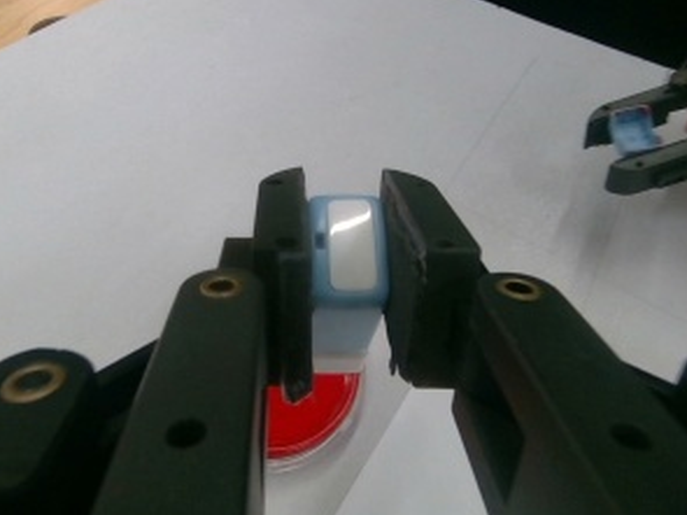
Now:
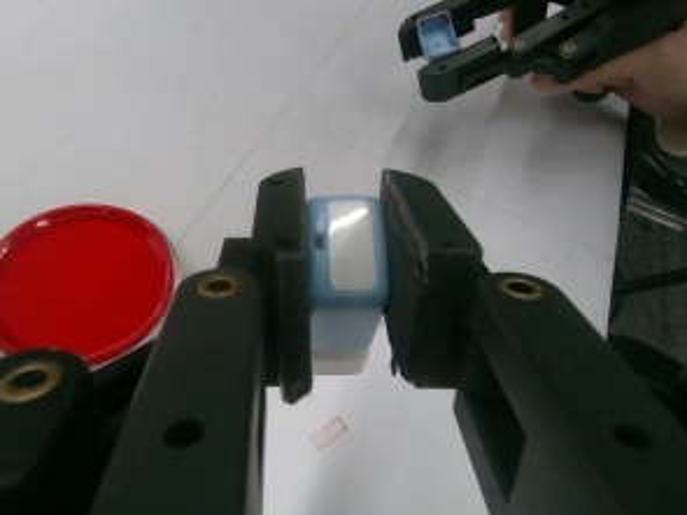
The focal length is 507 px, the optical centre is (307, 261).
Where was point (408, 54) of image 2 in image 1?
[589, 143]
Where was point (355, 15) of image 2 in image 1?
[508, 89]
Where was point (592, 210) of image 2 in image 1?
out of view
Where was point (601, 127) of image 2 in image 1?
out of view
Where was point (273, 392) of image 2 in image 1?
[453, 504]
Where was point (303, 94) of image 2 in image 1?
[463, 173]
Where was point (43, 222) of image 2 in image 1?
hidden
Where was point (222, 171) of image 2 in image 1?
hidden
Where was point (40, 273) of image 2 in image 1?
hidden
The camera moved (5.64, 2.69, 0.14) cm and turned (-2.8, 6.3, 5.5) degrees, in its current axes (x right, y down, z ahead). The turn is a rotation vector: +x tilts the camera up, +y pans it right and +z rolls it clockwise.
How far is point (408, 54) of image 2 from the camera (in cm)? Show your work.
In image 1: (589, 143)
Lens distortion: small
With the camera's turn undone = (589, 143) rotated by (2.8, -6.3, -5.5) degrees = (510, 100)
Parallax in x = 510 - 408 = 102 px
Pixels from centre = 510 - 307 = 203 px
Depth = (focal length × move right - pixels from centre × move ahead) / parallax = (507 × 5.64 - 203 × 0.14) / 102 = (2859.48 - 28.42) / 102 = 2831.06 / 102 = 27.8 cm
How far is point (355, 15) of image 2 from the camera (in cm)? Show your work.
In image 1: (508, 89)
Lens distortion: small
With the camera's turn undone = (508, 89) rotated by (2.8, -6.3, -5.5) degrees = (431, 52)
Parallax in x = 431 - 355 = 76 px
Pixels from centre = 431 - 307 = 124 px
Depth = (focal length × move right - pixels from centre × move ahead) / parallax = (507 × 5.64 - 124 × 0.14) / 76 = (2859.48 - 17.36) / 76 = 2842.12 / 76 = 37.4 cm
